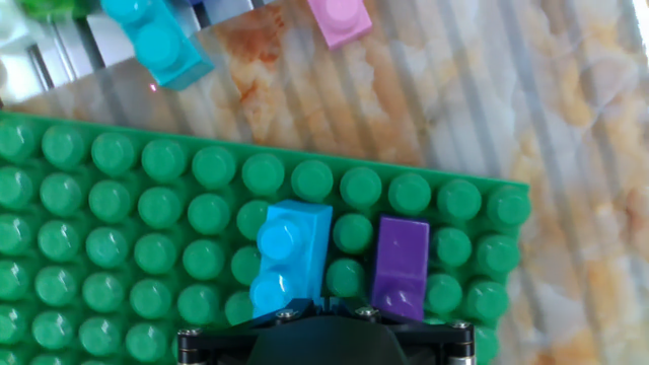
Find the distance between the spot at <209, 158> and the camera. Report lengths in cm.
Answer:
28.7 cm, roughly.
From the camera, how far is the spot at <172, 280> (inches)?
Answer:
About 12.3 in from the camera.
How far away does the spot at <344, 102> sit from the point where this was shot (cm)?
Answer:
32.7 cm from the camera.
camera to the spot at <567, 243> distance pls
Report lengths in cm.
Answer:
Depth: 34.2 cm.
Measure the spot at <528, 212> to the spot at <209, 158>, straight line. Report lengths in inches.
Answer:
Looks like 8.2 in.
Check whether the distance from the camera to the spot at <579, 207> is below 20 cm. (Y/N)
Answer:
N
